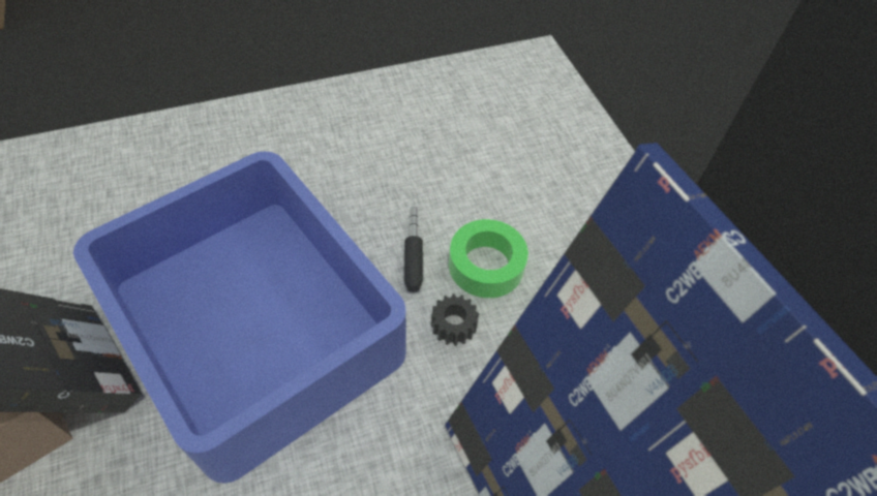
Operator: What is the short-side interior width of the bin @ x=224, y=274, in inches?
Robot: 5 in
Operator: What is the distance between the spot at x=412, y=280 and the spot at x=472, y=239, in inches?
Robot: 2 in
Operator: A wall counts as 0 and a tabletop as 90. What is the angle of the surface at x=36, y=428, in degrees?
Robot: 0 deg
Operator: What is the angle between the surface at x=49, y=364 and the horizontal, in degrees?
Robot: 59 deg
